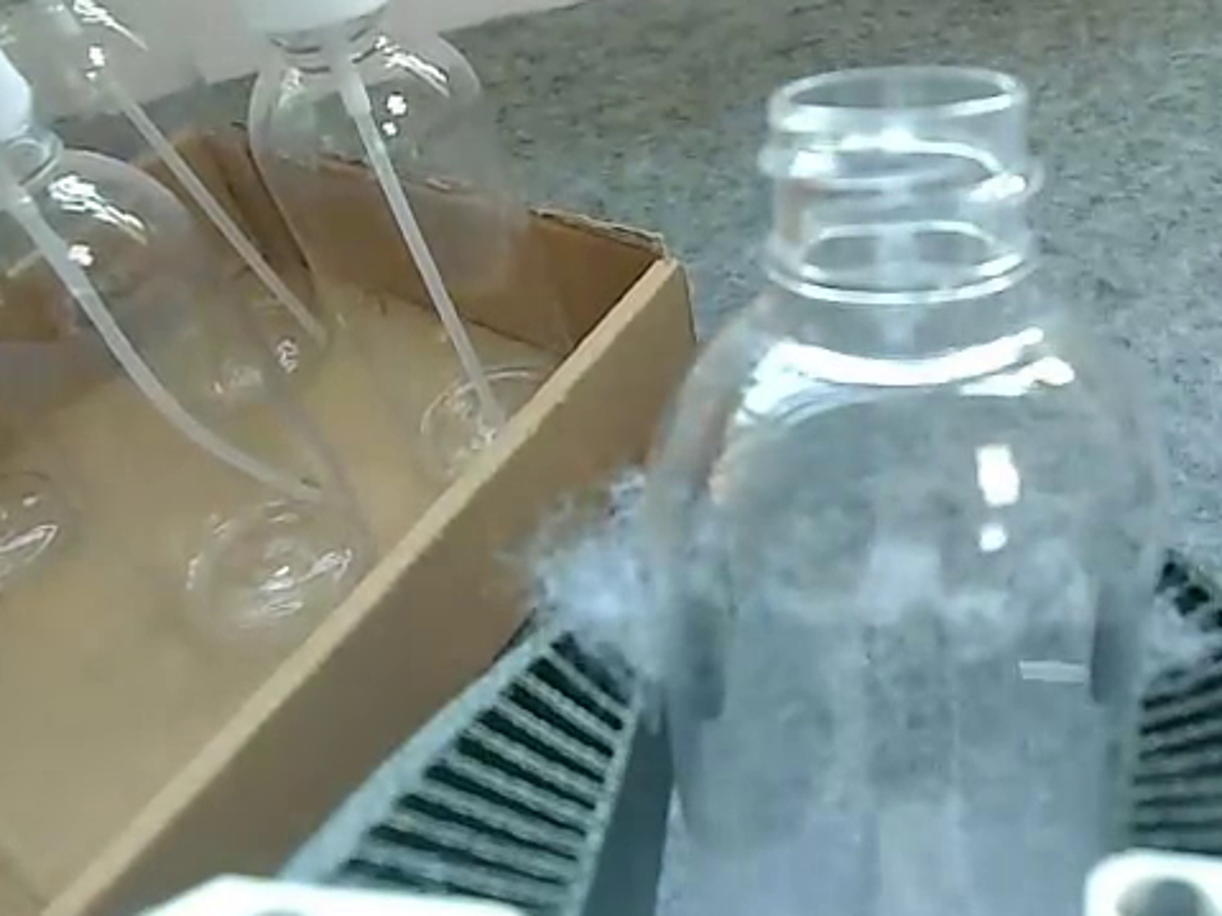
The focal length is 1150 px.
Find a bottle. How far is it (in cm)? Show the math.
Position in the image: (373, 123)
Endpoints: (259, 162), (463, 61)
Size in pixels = sqrt((463 - 259)**2 + (162 - 61)**2) = 228 px
Actual size ~ 3.9 cm
Depth = focal length * actual size / size in pixels = 1150 * 3.9 / 228 = 19.7 cm
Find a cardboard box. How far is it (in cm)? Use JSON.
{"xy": [146, 759], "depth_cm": 21.1}
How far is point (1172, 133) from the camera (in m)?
0.315
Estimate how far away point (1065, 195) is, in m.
0.301
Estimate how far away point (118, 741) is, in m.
0.214
